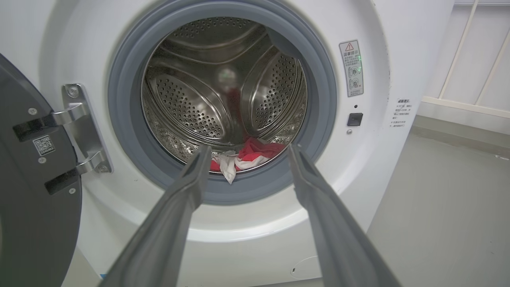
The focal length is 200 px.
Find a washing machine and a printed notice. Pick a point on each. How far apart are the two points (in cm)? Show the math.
Washing machine: at (158, 99), depth ≈ 66.7 cm
Printed notice: at (349, 48), depth ≈ 27.3 cm
Offset across the image ≈ 46.0 cm
Depth offset = 66.7 - 27.3 = 39.4 cm
Total distance = sqrt(offset across the image^2 + depth offset^2) = sqrt(46.0^2 + 39.4^2) = 60.6 cm
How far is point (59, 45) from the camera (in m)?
0.23
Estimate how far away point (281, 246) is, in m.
0.43
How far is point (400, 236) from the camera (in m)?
0.66
